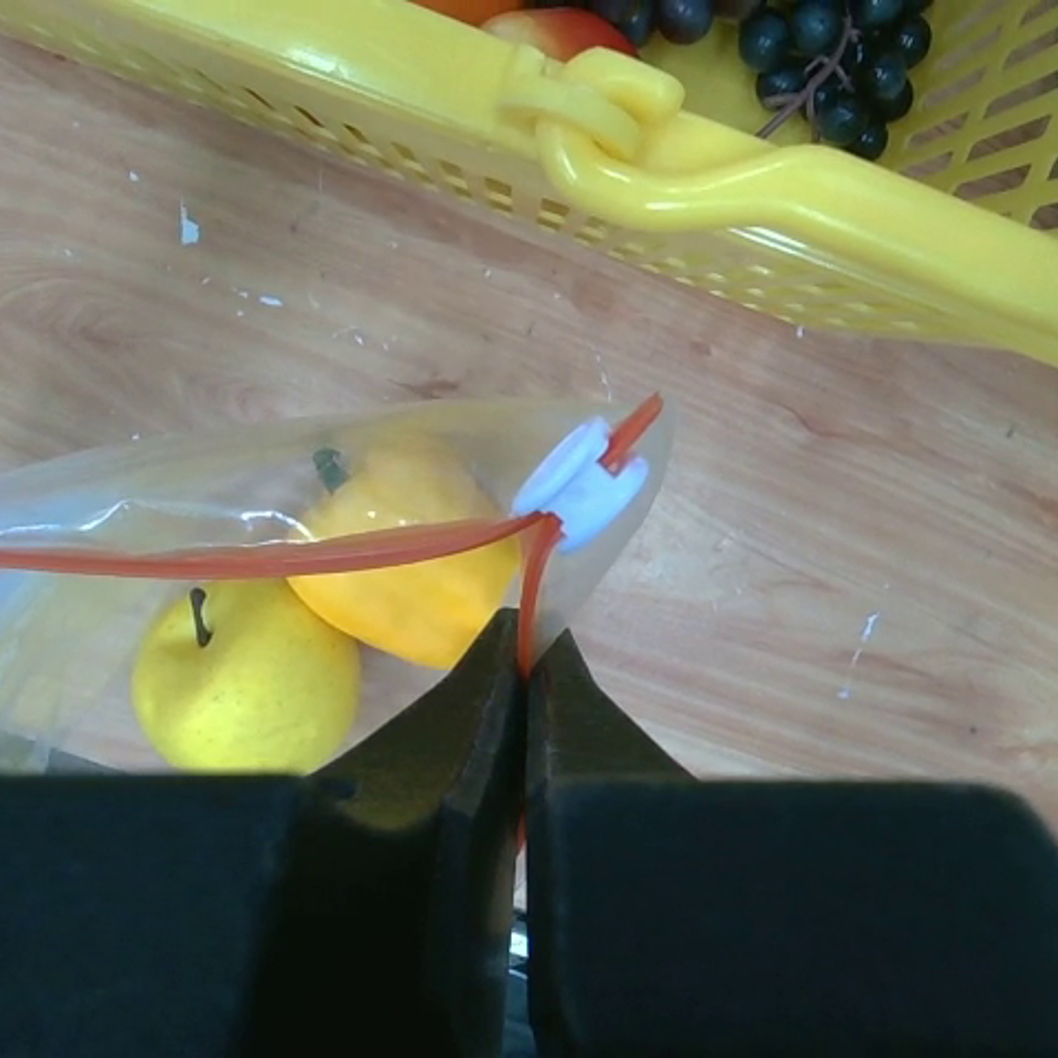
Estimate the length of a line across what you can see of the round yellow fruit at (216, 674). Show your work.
Real size ≈ 7.8 cm
Edge pixels: (133, 673), (360, 678)
Size in pixels = √((360 - 133)² + (678 - 673)²) = 227 px
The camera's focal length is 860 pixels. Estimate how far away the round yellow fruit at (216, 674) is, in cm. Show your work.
Depth = focal length · real size / size in pixels = 860 · 7.8 / 227 = 29.6 cm
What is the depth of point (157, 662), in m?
0.30
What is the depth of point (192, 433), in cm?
34.6
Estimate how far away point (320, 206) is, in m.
0.34
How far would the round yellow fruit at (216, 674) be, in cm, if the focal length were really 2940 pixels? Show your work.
Depth = focal length · real size / size in pixels = 2940 · 7.8 / 227 = 101.0 cm
